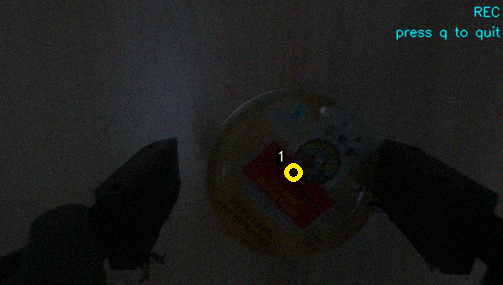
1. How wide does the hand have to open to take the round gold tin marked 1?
6.1 cm
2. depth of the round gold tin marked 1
10.2 cm
